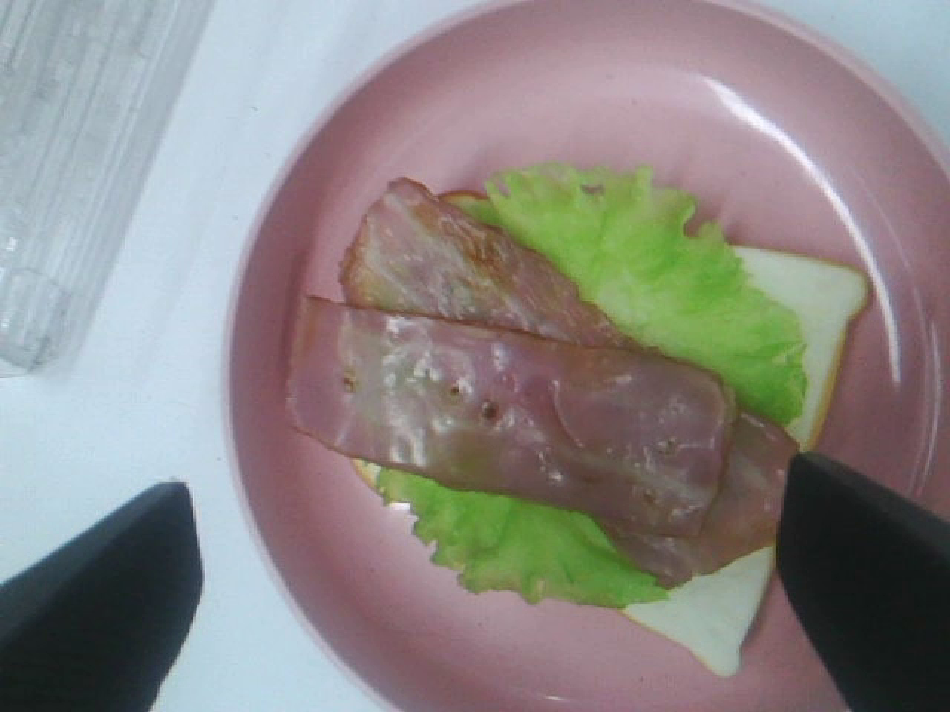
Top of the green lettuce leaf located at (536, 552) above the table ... 3.0 centimetres.
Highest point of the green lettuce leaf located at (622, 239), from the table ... 2.8 centimetres.
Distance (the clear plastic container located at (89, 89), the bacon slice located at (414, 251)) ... 16.7 centimetres.
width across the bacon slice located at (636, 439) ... 4.2 centimetres.
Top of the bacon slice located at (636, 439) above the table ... 3.9 centimetres.
